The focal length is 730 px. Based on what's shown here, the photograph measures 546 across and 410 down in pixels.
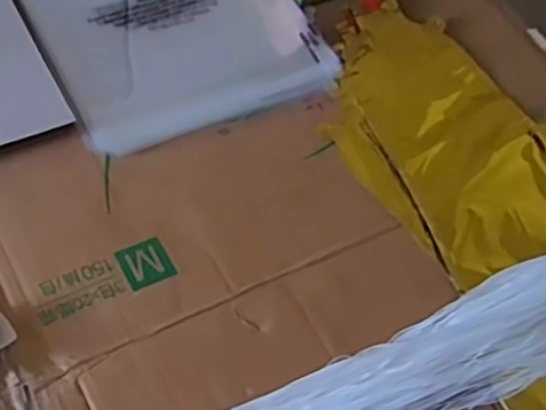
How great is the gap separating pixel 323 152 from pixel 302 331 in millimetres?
151

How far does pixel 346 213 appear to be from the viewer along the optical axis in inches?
21.46

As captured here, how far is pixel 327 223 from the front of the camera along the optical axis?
539mm

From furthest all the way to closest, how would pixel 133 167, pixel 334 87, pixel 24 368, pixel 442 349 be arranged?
pixel 334 87, pixel 133 167, pixel 442 349, pixel 24 368

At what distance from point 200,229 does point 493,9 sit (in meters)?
0.345

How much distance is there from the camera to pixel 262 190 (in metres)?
0.549

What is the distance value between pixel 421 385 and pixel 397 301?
66 mm

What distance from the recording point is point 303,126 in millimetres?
591

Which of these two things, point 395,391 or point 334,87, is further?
point 334,87

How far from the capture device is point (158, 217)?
521 mm

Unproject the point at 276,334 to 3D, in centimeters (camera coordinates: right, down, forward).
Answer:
(0.2, 8.9, 48.8)

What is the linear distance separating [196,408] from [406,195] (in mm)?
232

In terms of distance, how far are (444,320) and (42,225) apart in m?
0.285

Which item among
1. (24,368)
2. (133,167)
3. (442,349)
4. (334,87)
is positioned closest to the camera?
(24,368)

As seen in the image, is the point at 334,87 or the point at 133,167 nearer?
the point at 133,167

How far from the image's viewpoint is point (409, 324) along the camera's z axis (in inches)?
20.00

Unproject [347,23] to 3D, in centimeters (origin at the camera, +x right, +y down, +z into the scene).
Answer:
(6.0, -15.1, 65.4)

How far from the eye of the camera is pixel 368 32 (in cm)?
65.1

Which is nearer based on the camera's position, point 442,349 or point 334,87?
point 442,349

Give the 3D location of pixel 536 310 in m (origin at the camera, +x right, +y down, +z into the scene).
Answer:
(0.178, 0.074, 0.513)

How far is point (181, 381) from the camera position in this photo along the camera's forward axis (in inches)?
18.02

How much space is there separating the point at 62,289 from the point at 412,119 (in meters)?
0.318

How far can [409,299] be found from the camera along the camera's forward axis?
51.5 centimetres
